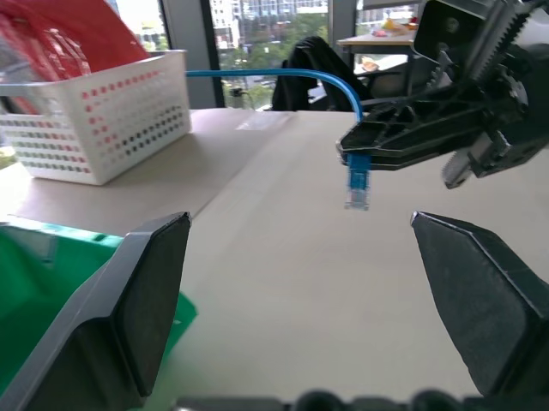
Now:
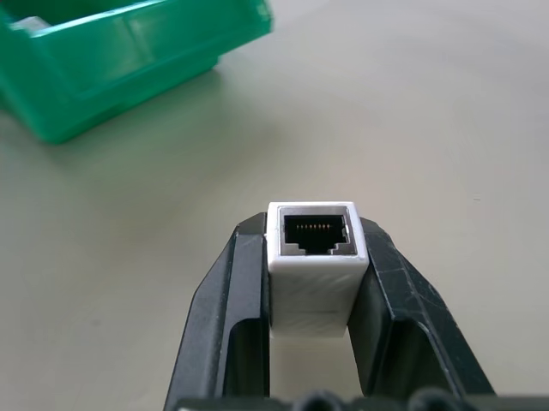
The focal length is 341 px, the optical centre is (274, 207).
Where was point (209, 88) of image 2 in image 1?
[174, 363]
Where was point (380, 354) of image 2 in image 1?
on the gripper
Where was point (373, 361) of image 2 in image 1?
on the gripper
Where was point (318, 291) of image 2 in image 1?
out of view
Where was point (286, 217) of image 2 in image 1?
out of view
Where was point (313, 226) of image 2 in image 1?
out of view
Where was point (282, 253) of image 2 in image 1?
out of view
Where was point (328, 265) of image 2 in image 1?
out of view
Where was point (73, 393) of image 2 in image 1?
out of view
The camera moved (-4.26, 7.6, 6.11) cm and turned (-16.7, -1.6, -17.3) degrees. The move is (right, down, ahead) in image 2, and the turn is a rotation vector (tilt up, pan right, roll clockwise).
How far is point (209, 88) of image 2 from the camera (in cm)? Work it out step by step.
Same point in image 1: (174, 363)
Lens distortion: small
With the camera's turn undone = (174, 363) rotated by (16.7, 1.6, 17.3) degrees = (167, 223)
Disparity in y = 223 − 88 = 135 px
Pixels from centre = 223 − 207 = 16 px
Depth = (focal length × move down − pixels from centre × move ahead) ÷ disparity = (341 × 7.6 − 16 × 6.11) ÷ 135 = (2591.6 − 97.76) ÷ 135 = 2493.84 ÷ 135 = 18.5 cm
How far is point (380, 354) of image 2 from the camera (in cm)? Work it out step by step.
Same point in image 1: it moves with the camera, so can't triangulate
Estimated depth ≈ 6.2 cm
